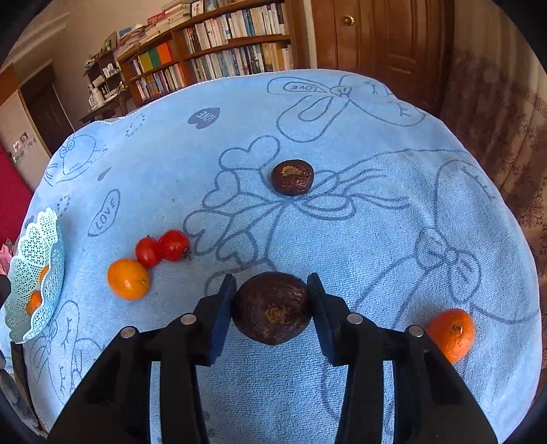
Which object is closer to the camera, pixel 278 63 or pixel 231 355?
pixel 231 355

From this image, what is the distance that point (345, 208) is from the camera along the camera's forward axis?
17.9 cm

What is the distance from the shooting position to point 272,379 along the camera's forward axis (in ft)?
0.36

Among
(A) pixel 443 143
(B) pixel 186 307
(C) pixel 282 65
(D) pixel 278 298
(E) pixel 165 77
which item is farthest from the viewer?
(E) pixel 165 77

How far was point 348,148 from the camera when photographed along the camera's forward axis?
0.22 m

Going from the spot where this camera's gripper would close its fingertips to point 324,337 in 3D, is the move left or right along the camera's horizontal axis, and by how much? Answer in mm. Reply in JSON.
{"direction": "right", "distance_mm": 20}

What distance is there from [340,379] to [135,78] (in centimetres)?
227.6

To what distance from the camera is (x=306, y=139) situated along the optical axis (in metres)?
0.24

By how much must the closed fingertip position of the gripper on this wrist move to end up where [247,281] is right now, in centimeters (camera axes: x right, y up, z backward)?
(-1.3, 0.7, 2.4)

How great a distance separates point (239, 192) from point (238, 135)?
4.32 inches

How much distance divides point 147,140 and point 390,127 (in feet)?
1.34

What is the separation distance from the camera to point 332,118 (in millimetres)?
265

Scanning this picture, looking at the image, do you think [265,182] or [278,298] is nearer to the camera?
[278,298]

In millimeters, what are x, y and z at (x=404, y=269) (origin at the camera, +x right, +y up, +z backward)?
(103, -34, -137)

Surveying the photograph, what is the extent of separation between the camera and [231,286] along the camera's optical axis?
0.11 meters

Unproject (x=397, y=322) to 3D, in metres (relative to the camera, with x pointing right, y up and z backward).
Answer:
(0.088, -0.068, -0.117)

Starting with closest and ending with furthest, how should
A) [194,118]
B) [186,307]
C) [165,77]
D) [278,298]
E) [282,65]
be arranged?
[278,298], [186,307], [194,118], [282,65], [165,77]

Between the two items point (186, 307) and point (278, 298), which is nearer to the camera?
point (278, 298)

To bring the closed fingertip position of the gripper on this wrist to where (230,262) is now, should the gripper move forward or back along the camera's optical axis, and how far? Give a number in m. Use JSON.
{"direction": "forward", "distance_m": 0.035}

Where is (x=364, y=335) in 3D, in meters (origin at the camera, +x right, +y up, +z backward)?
(0.034, -0.040, -0.063)

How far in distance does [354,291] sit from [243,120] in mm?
278

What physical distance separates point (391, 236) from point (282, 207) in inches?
3.89

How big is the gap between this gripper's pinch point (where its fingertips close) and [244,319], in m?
0.04

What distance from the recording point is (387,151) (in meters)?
0.21

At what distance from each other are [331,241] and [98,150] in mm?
551

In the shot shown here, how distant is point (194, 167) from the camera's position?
0.24m

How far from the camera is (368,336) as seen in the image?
0.06 m
